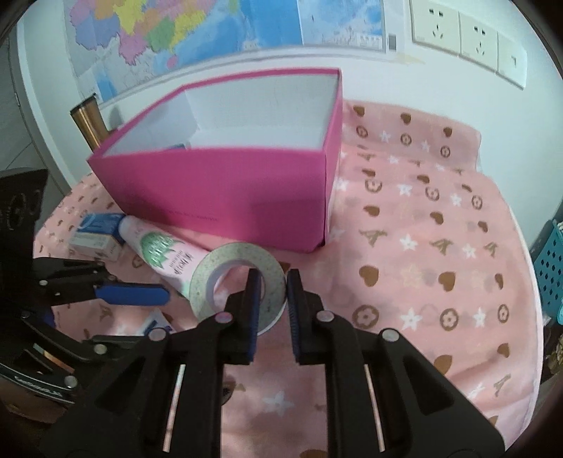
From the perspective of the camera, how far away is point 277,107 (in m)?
0.328

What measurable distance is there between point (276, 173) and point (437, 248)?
0.565 ft

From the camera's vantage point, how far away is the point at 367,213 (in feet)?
0.686

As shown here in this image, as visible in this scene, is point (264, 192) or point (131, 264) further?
point (131, 264)

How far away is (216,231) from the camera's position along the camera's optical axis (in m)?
0.213

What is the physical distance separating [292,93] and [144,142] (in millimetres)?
250

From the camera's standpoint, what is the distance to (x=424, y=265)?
15.8cm

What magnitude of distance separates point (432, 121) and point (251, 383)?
410 millimetres

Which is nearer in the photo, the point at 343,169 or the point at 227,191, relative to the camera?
the point at 227,191

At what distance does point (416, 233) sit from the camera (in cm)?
18.2

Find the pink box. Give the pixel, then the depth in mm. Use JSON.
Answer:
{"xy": [225, 186], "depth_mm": 155}

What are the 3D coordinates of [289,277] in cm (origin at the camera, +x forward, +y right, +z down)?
(11.1, 0.9, 2.9)

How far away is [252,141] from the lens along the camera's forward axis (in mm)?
336

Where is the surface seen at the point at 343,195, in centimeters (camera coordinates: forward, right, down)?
(23.2, 7.9, -2.9)

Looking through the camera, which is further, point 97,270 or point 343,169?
point 343,169

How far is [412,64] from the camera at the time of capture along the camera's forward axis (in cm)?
21.7

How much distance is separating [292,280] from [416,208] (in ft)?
0.598

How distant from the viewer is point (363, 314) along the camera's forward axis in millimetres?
144
